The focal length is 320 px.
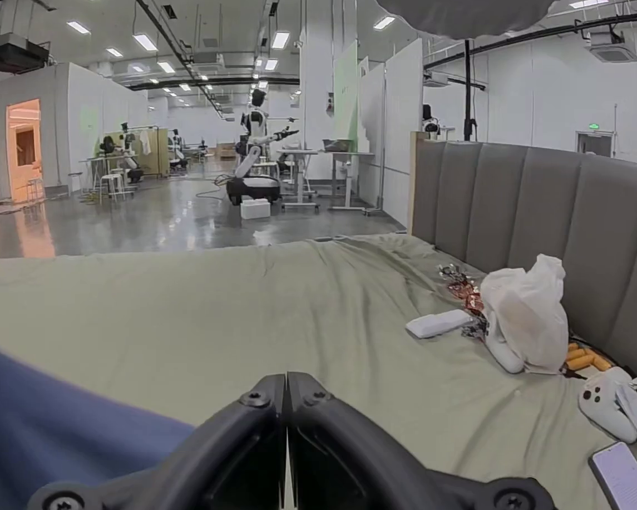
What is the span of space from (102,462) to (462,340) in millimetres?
587

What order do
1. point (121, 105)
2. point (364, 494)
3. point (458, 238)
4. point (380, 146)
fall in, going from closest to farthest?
point (364, 494), point (458, 238), point (380, 146), point (121, 105)

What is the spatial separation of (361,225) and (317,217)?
1.757ft

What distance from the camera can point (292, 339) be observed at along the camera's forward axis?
0.55 m

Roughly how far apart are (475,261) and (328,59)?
572.4 centimetres

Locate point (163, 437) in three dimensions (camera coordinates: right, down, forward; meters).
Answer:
(-0.181, 0.223, 0.310)

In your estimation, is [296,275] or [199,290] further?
[296,275]

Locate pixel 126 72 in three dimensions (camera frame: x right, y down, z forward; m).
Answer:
(-4.712, -4.498, 5.977)

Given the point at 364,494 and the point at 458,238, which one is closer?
the point at 364,494

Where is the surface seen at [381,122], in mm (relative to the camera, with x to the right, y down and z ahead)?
(734, -1497, 3356)

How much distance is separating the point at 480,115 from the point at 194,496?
993.6cm

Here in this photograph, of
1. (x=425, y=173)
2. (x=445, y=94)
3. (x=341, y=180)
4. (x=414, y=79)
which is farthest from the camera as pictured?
(x=445, y=94)

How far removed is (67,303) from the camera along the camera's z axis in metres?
0.59

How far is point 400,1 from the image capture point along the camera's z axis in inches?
35.30

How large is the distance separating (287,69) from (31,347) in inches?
303.25

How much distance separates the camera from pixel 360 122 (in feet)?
12.87

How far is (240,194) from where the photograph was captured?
393.2 centimetres

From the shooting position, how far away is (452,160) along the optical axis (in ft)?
2.87

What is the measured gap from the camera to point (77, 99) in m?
4.85

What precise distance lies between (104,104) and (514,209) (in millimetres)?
8109

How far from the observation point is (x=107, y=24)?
4.70 m

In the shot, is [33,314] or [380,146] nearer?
[33,314]

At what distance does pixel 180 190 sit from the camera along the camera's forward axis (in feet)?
16.69
